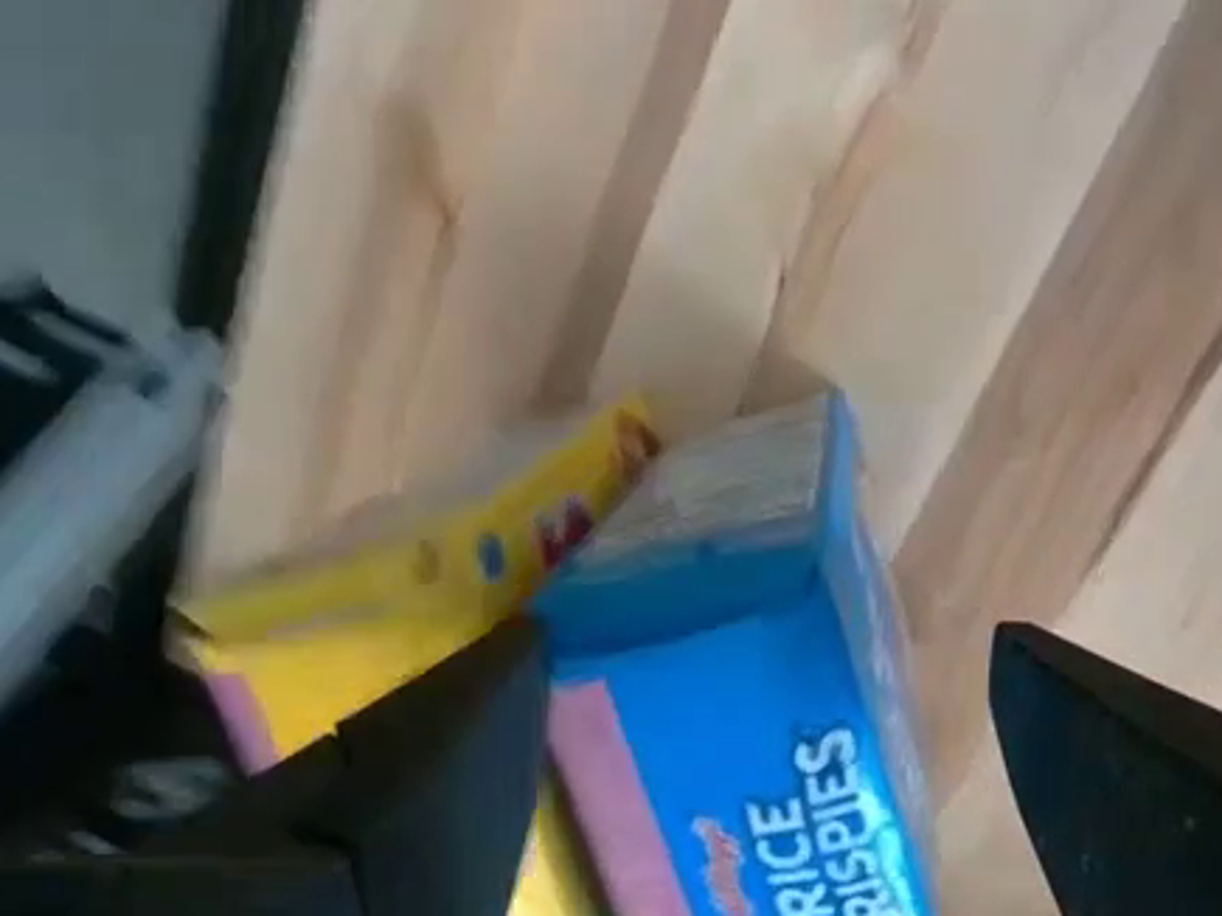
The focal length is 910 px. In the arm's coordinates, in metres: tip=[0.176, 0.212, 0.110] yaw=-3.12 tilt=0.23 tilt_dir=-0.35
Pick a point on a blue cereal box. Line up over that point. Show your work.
Blue cereal box: at (743, 760)
Going straight down, the gripper lands at: (787, 630)
Offset right in the picture: about -0.005 m
Offset up in the picture: about -0.019 m
Picture right, in the arm's axes = (cos(yaw), sin(yaw)) = (cos(-3.12), sin(-3.12)) = (-1.000, -0.022)
Picture up, in the arm's axes = (-sin(yaw), cos(yaw)) = (0.022, -1.000)
Move = offset right * picture right + offset up * picture up = -0.005 * (-1.000, -0.022) + (-0.019) * (0.022, -1.000) = (0.005, 0.019) m
Goal = tip + move = (0.176, 0.212) + (0.005, 0.019) = (0.181, 0.231) m
Distance to move = sqrt(0.005^2 + 0.019^2) = 0.01965 m
Lined up before the move (within 0.02 m)? 0.01965 < 0.02, so yes
